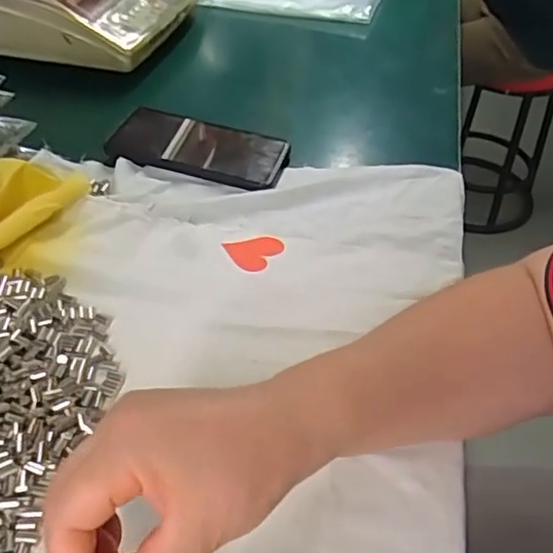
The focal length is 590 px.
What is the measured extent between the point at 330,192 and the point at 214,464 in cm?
33.0

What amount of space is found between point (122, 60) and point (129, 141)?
149 mm

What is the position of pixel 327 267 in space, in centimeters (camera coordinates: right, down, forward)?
(3.9, -0.7, 45.2)

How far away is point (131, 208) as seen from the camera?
0.481 m

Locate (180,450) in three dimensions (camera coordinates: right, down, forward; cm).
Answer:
(-3.7, 6.6, 22.7)

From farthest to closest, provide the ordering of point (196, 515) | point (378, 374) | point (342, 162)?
1. point (342, 162)
2. point (378, 374)
3. point (196, 515)

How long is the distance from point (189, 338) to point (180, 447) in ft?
0.573

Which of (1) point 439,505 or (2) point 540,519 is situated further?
(2) point 540,519

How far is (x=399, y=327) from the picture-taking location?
33.0 cm

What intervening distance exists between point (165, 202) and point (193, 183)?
0.152 ft

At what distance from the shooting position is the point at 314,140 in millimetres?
661

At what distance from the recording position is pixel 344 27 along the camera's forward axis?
2.688ft

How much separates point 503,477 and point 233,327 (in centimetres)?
25.6

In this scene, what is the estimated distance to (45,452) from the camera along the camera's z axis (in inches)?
13.08

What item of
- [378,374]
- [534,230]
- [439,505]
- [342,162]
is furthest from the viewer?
[534,230]

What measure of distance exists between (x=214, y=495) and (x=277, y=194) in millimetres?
317

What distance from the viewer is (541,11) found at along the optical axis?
126.7 cm

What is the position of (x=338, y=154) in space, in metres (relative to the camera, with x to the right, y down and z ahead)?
(0.060, -0.118, 0.564)

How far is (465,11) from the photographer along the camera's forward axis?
1.358 metres

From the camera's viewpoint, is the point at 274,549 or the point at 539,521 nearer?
the point at 274,549

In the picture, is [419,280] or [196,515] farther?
[419,280]

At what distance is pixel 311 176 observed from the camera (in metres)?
0.532

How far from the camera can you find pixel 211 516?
0.755 ft
